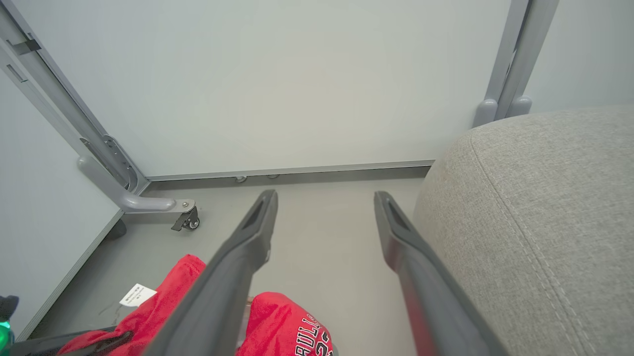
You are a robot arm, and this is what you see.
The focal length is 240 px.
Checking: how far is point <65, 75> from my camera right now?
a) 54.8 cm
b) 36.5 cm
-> a
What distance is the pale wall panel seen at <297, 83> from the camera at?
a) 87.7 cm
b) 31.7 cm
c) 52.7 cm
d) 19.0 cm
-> c
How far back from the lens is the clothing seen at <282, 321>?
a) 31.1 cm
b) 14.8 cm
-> a
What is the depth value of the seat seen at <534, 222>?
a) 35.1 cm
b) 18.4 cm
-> b
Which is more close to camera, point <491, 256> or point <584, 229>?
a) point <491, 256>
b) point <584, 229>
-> b
